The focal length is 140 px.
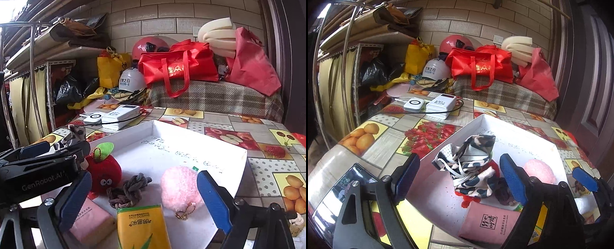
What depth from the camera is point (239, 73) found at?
0.59 meters

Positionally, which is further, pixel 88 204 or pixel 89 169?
pixel 89 169

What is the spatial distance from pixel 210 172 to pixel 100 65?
888 millimetres

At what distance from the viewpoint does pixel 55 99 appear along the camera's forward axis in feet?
2.97

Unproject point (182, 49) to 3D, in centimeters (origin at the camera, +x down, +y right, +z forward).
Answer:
(-38.5, 15.4, 66.6)

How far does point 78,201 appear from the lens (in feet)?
0.25

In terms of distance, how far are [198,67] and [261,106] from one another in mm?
363

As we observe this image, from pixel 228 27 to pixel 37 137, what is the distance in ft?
5.61

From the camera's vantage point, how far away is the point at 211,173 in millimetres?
238

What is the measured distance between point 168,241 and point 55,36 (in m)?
0.94

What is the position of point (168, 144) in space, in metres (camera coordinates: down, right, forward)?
(0.047, 0.037, 0.341)

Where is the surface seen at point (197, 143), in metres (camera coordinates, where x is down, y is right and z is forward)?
(0.040, 0.096, 0.301)

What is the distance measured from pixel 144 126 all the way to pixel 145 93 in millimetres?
521

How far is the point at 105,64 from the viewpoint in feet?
2.77

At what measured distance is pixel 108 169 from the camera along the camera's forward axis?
0.626 ft

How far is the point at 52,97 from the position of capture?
34.97 inches

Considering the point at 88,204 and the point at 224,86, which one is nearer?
the point at 88,204

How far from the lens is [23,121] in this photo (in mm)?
1067

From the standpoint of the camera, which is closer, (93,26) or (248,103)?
(248,103)

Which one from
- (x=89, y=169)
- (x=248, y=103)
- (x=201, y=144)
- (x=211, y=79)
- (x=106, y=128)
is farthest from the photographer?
(x=211, y=79)

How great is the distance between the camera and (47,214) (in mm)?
50

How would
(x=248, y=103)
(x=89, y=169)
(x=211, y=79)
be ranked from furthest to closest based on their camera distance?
(x=211, y=79), (x=248, y=103), (x=89, y=169)

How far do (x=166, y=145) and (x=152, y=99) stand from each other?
0.48m
